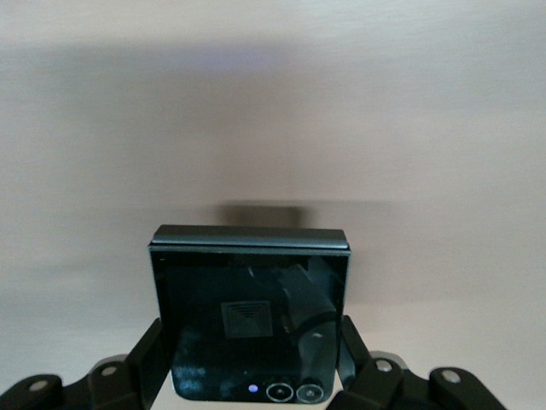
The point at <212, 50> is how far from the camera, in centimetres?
12.7cm
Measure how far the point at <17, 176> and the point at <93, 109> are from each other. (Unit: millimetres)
52mm
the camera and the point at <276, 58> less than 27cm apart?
yep
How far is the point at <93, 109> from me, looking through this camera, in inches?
5.4in
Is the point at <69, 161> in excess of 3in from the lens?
yep
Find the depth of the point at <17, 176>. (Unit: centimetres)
15.0cm
